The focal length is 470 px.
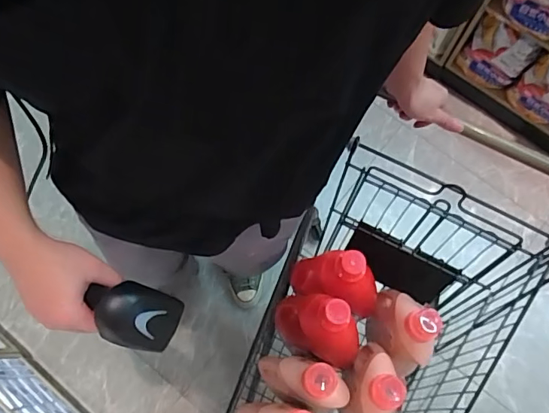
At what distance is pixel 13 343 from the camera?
157.2cm

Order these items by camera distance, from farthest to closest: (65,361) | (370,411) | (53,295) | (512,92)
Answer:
(512,92) > (65,361) > (370,411) > (53,295)

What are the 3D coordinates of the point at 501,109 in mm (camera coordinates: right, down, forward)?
(910, -389, 1894)

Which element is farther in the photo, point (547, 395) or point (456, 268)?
point (547, 395)

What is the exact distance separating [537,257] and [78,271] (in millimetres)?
769

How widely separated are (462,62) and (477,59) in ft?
0.254

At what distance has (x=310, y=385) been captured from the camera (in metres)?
0.839

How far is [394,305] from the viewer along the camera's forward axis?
985mm

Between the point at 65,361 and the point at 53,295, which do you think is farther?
the point at 65,361

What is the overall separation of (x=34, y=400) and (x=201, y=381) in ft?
1.666

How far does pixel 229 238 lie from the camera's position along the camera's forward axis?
2.283ft

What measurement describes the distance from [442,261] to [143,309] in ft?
2.100

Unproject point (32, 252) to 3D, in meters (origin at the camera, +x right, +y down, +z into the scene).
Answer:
(-0.253, 0.048, 0.495)

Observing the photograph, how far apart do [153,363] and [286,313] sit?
742 millimetres

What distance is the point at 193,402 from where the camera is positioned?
1.547 meters

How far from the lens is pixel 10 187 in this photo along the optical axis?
0.485m

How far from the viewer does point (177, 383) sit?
5.162ft

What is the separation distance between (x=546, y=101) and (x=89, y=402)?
73.84 inches

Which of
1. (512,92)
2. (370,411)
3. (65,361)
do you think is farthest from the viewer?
(512,92)

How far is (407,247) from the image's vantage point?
3.159 ft

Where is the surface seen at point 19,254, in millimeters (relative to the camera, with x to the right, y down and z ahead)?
(-264, 50, 491)

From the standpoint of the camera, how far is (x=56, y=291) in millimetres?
501

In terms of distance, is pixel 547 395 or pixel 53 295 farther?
pixel 547 395
